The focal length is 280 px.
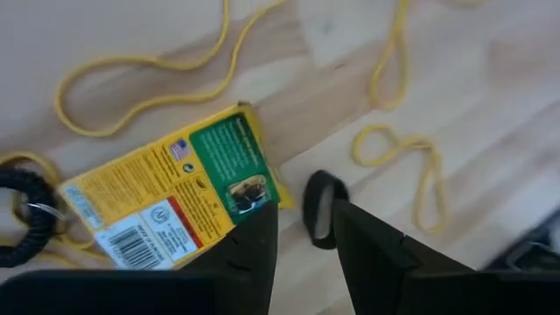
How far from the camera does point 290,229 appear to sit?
200 mm

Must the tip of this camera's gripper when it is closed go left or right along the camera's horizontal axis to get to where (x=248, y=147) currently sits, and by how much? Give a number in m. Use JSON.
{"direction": "left", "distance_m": 0.029}

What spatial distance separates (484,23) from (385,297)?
23.3cm

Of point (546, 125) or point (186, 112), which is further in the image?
point (546, 125)

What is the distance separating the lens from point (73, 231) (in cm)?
15.1

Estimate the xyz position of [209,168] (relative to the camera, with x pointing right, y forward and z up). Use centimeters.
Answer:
(-4.0, 15.5, -0.4)

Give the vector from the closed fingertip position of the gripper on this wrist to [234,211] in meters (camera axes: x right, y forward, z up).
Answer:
(-0.039, 0.058, -0.011)

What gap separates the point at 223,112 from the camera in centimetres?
15.3

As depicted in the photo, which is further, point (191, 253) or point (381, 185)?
point (381, 185)

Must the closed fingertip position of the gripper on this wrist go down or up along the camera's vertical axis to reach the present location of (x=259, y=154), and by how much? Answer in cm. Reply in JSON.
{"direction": "up", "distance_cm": 2.3}

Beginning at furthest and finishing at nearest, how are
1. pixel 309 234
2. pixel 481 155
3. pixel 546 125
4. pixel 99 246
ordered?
pixel 546 125 > pixel 481 155 > pixel 309 234 > pixel 99 246

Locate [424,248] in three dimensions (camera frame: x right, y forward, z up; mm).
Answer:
(35, 69, -21)

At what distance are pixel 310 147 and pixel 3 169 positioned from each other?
15.8 centimetres

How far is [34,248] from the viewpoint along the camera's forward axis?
0.139 metres

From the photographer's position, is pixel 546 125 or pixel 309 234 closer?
pixel 309 234

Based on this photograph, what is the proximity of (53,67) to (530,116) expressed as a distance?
35.9 cm

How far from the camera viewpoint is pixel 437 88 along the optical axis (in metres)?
0.211

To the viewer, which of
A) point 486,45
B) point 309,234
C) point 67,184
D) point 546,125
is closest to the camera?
point 67,184

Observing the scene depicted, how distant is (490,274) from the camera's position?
3.9 centimetres

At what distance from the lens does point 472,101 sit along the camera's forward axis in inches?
8.97

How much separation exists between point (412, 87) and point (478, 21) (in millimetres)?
72

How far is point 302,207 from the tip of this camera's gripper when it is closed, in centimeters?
8.9

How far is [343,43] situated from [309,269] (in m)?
0.162

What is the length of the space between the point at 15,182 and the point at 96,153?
0.034 metres

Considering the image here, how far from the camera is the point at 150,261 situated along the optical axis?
0.532ft

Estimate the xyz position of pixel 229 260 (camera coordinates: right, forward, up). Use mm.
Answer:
(-11, 61, -21)

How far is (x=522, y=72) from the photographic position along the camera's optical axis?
0.239 metres
